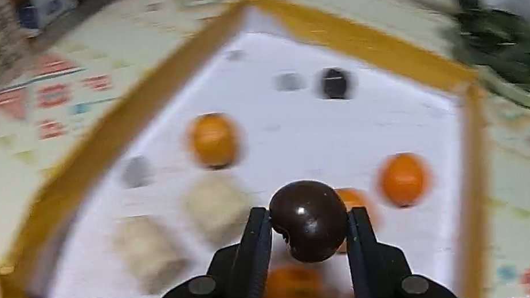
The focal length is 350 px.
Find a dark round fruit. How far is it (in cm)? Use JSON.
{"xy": [309, 219], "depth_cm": 11.8}
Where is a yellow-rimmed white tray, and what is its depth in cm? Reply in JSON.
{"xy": [472, 151], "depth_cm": 25.0}
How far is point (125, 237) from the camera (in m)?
0.152
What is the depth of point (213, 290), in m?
0.075
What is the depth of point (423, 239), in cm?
21.4
